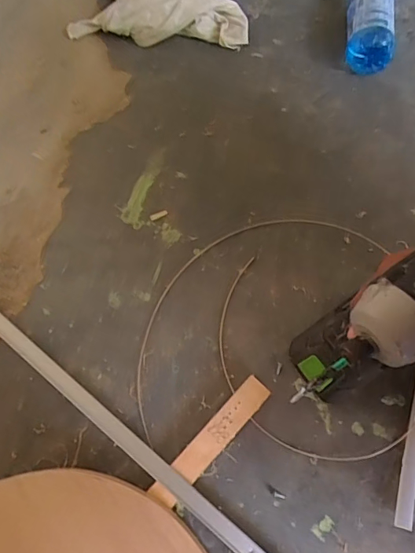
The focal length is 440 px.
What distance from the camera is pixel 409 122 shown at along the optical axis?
585 millimetres

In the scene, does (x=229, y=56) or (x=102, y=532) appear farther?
(x=229, y=56)

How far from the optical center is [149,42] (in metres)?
0.631

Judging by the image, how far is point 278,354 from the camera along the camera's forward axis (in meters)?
0.499

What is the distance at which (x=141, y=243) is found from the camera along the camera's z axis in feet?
1.802

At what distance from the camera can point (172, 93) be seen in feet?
1.965

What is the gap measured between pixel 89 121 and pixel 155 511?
0.485 meters

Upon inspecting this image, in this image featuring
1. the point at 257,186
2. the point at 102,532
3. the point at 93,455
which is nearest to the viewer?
the point at 102,532

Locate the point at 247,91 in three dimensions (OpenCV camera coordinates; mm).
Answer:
(57, -258, 614)

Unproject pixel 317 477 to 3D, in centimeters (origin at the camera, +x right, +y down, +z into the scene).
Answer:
(11.6, 21.1, 45.8)

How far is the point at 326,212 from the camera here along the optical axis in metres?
0.554

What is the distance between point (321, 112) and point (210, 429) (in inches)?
17.27

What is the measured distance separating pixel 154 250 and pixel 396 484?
37.2cm

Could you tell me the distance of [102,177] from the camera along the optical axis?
1.898 ft

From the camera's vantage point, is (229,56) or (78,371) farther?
(229,56)

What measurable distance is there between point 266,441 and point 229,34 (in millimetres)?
549

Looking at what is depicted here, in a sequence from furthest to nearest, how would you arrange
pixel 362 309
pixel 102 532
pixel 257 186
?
pixel 257 186
pixel 102 532
pixel 362 309

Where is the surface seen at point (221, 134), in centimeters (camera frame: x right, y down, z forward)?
(1.9, -19.1, 59.3)

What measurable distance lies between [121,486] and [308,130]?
491 millimetres

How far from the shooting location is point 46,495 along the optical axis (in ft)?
1.403

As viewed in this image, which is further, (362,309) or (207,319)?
(207,319)

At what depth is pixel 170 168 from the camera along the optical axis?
1.901ft

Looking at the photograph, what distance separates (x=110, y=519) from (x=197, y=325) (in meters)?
0.213
